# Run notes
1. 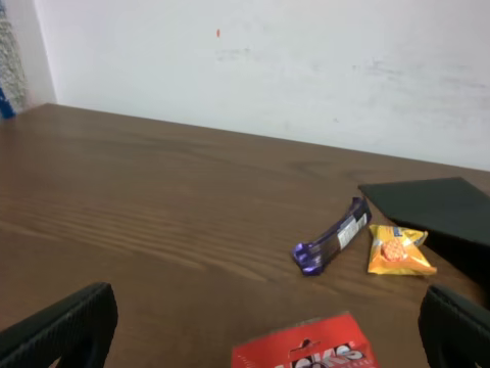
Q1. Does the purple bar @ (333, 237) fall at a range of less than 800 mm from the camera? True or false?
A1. true

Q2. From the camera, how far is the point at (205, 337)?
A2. around 269 mm

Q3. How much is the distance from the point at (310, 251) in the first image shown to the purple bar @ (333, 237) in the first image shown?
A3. around 32 mm

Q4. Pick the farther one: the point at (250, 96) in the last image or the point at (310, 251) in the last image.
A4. the point at (250, 96) in the last image

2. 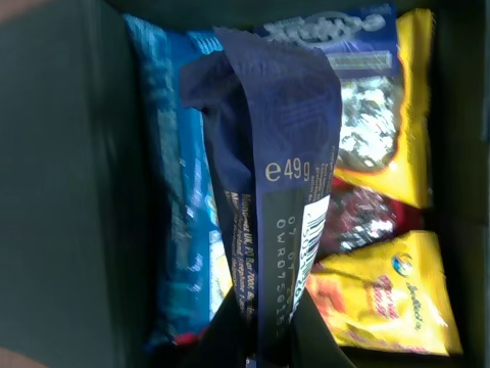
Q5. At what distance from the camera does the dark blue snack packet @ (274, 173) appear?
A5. around 59 mm

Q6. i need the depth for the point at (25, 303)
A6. around 210 mm

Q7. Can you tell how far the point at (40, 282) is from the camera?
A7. around 199 mm

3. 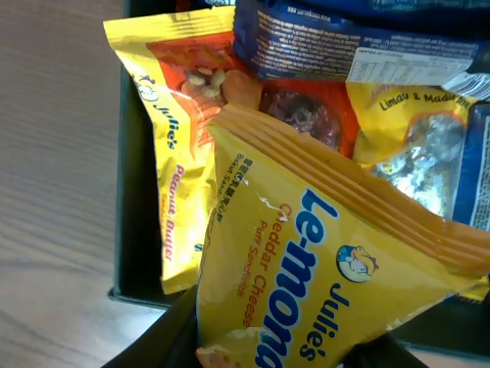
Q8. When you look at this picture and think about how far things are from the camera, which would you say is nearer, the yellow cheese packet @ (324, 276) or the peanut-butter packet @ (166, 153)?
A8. the yellow cheese packet

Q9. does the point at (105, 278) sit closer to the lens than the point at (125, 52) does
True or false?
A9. false

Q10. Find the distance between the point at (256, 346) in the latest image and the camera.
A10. around 68 mm

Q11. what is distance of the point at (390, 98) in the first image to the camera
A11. around 553 mm

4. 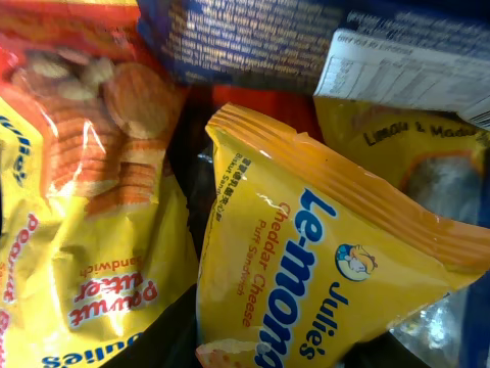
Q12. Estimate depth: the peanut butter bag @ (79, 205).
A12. around 77 mm

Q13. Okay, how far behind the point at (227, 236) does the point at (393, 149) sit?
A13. around 26 mm

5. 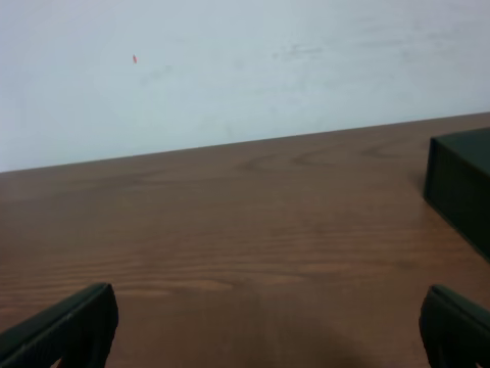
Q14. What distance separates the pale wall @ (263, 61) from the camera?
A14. around 568 mm

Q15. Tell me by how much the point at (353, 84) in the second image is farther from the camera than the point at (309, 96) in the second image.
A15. around 116 mm

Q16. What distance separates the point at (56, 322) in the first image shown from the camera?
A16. around 73 mm

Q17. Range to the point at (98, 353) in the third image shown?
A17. around 266 mm

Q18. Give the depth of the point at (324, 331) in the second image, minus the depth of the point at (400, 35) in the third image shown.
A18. -46 mm

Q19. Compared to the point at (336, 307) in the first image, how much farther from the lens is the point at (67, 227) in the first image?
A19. around 77 mm

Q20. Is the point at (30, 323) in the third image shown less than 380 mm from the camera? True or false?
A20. true

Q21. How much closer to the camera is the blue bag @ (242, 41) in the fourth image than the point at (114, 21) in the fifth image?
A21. 478 mm

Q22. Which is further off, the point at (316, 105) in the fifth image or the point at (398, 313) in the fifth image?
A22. the point at (316, 105) in the fifth image

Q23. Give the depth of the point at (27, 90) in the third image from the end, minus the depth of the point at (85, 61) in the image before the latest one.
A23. 145 mm

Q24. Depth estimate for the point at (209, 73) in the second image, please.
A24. around 64 mm

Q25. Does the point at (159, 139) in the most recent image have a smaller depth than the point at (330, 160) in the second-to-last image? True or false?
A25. false

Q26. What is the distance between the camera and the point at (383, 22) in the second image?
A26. around 162 mm

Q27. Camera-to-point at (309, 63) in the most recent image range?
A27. around 565 mm

